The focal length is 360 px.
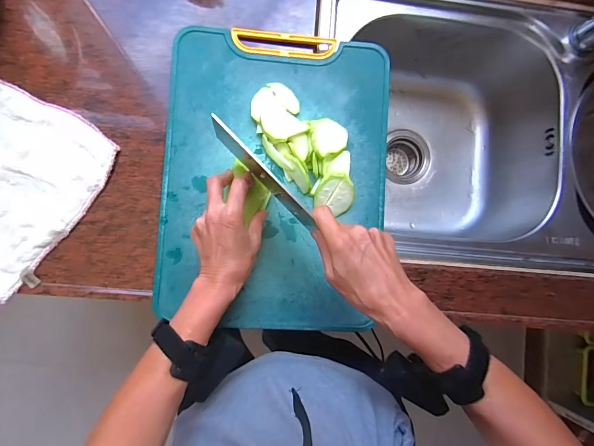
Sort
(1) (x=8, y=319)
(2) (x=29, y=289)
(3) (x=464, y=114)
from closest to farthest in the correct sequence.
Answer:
(2) (x=29, y=289) < (3) (x=464, y=114) < (1) (x=8, y=319)

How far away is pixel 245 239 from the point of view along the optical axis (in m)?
0.401

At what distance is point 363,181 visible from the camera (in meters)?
0.506

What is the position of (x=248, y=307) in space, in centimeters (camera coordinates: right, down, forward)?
(-6.3, 11.1, 47.5)

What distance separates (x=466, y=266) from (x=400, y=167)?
0.338m

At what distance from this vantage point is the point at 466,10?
57.8 cm

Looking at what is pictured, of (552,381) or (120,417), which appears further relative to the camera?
(552,381)

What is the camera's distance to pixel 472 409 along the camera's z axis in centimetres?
32.3

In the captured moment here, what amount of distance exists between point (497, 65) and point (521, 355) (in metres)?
1.113

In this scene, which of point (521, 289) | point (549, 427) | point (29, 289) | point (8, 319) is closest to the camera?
point (549, 427)

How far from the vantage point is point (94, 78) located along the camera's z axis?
487 millimetres

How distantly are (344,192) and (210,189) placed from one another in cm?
17.6

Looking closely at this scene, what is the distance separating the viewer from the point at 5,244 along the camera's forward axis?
45.9 centimetres

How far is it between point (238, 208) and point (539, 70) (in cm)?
56.8

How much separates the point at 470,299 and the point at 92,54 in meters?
0.619

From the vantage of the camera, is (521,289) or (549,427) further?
(521,289)

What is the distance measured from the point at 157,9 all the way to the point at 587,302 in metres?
0.743

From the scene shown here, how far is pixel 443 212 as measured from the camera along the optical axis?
0.752 meters

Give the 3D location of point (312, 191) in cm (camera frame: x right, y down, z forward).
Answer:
(2.1, -4.3, 49.3)

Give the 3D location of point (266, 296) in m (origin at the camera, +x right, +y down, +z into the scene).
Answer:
(-0.039, 0.096, 0.479)

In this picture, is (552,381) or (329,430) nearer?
(329,430)

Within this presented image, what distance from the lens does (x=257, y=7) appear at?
0.522 metres

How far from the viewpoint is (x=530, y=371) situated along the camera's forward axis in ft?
4.337
